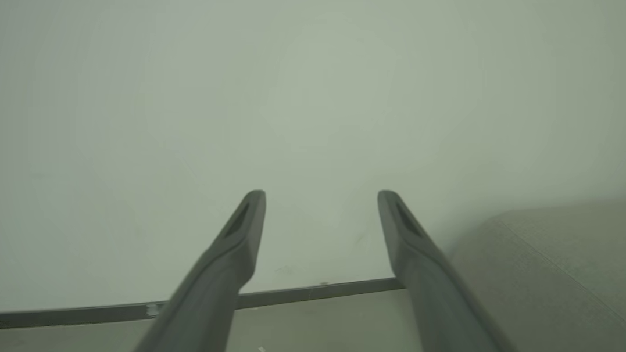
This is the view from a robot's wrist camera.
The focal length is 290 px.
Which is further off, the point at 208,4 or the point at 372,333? the point at 372,333
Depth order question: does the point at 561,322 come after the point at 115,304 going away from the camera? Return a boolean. false
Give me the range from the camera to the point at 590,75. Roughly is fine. 22 inches
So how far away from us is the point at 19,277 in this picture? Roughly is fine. 21 inches
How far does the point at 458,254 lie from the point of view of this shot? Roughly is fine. 26 inches
